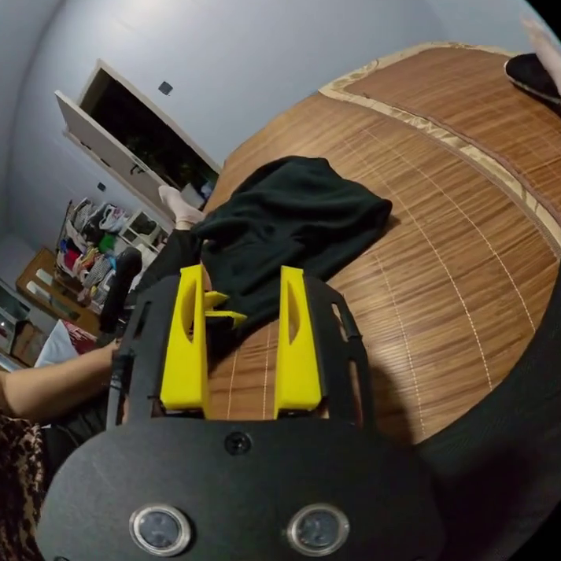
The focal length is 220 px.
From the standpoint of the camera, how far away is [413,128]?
387mm

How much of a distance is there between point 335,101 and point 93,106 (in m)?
2.93

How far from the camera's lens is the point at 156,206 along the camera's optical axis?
2555 millimetres

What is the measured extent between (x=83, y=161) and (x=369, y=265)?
360.7 centimetres

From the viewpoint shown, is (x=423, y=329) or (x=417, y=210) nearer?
(x=423, y=329)

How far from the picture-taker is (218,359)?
368 millimetres

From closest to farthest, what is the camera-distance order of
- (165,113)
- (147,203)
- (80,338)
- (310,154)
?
(310,154) < (80,338) < (165,113) < (147,203)

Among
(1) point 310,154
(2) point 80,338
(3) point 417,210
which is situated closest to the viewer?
(3) point 417,210

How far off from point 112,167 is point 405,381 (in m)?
3.29

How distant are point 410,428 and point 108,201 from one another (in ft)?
12.24

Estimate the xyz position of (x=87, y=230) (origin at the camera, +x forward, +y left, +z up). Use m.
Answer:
(2.241, 2.660, 0.711)

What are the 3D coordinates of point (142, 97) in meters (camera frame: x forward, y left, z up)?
(1.497, 1.350, 1.926)

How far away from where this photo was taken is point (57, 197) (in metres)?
2.28

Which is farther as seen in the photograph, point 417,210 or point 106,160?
point 106,160

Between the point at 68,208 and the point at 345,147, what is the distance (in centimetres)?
417.7

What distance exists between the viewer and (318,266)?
341mm

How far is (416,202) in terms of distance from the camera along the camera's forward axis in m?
0.30

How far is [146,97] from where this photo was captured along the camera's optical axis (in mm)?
1499

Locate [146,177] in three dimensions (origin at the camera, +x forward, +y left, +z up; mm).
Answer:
(1761, 1294, 1034)

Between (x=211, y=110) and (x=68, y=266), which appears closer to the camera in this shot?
(x=211, y=110)

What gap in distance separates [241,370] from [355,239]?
0.27 metres

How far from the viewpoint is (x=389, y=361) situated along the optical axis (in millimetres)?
214

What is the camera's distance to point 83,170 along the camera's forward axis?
2.03 m
